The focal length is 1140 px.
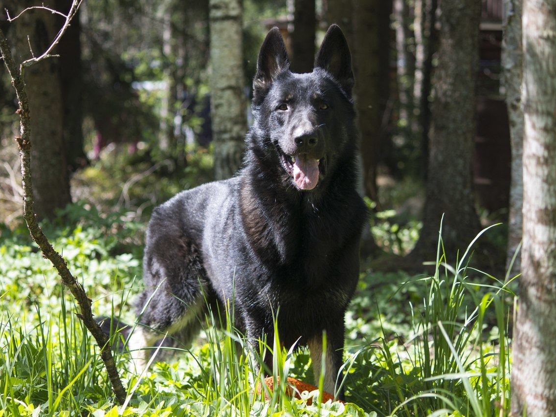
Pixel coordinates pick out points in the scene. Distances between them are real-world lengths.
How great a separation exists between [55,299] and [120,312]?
4.52 metres

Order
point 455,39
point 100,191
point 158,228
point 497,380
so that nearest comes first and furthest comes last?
1. point 497,380
2. point 158,228
3. point 455,39
4. point 100,191

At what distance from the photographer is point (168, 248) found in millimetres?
8008

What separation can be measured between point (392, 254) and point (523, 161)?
982cm

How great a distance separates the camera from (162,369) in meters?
6.84

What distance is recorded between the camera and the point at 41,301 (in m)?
9.81

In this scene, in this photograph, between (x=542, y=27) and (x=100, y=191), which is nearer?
(x=542, y=27)

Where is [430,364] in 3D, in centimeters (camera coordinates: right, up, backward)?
(68, -70, -511)

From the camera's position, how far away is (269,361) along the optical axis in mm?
6129

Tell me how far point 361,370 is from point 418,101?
76.1ft

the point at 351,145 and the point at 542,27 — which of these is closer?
the point at 542,27

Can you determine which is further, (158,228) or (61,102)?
(61,102)

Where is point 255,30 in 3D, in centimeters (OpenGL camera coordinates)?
(-54, 418, -2686)

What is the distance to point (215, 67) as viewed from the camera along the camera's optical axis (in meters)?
12.4

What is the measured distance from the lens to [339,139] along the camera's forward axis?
21.2ft

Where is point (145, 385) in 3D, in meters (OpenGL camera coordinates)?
(-0.72, -0.96, -6.19)

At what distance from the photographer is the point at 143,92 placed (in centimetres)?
2306

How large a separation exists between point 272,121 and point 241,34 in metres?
6.07

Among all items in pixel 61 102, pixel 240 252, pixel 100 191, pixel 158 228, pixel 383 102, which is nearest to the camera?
pixel 240 252

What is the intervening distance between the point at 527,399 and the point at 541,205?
709mm

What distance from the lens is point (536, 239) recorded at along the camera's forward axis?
3660 millimetres

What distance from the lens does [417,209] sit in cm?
2022

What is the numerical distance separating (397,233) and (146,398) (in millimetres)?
9621
